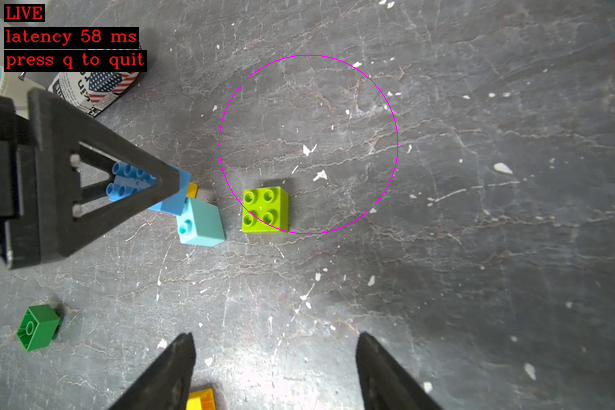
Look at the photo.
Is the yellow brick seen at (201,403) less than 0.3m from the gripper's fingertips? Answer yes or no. Yes
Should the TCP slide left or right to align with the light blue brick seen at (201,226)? left
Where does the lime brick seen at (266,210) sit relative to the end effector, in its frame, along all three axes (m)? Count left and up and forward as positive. (+0.010, +0.010, +0.093)
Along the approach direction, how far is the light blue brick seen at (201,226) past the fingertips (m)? 0.099
